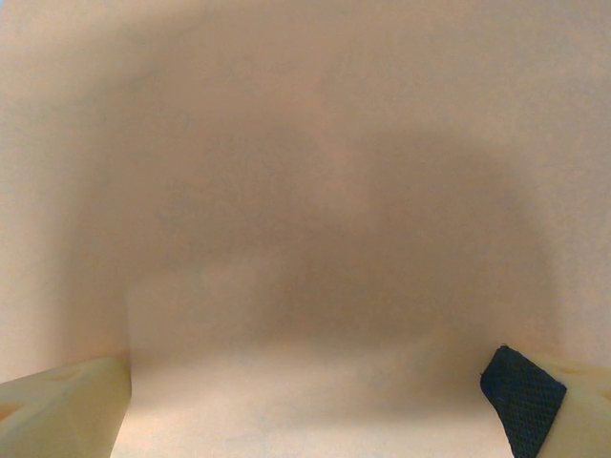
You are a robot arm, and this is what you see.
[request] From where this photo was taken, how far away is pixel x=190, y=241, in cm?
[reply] 9.2 cm
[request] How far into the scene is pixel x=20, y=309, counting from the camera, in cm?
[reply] 9.4 cm
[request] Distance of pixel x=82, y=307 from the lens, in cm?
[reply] 9.4 cm
